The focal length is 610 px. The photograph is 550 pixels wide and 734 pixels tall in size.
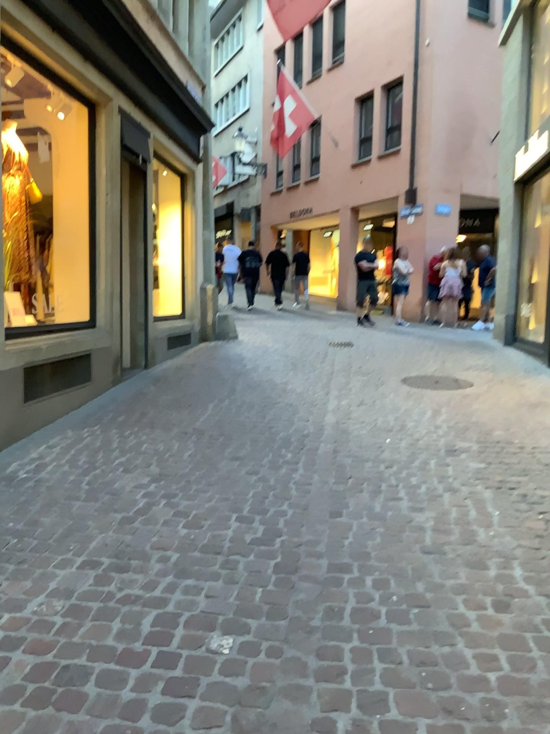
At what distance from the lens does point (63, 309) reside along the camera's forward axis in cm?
487

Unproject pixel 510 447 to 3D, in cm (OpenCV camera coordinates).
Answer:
(152, 57, 392)

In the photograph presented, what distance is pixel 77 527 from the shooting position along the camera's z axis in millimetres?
2748

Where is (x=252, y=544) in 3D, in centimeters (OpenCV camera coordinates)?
(-9, 80, 264)

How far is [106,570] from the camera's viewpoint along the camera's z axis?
93.8 inches

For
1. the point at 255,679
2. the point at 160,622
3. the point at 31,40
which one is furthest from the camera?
the point at 31,40

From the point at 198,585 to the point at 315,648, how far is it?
0.56 meters

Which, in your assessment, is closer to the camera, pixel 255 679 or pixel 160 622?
pixel 255 679

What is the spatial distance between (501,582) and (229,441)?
2134 millimetres

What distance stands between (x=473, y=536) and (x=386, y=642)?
0.91 metres

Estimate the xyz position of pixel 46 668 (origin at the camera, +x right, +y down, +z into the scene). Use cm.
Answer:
(-68, 92, 183)

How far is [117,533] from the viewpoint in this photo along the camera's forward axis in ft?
8.87

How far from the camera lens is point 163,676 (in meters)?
1.81

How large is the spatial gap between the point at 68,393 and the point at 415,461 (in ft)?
8.83

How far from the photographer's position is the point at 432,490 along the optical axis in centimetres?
324

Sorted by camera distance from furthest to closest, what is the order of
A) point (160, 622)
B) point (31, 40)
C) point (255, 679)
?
point (31, 40)
point (160, 622)
point (255, 679)

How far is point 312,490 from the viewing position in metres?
3.27

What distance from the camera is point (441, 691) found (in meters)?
1.75

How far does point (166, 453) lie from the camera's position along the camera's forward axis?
3.81m

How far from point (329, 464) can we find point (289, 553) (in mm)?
1145

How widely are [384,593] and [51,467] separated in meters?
2.10
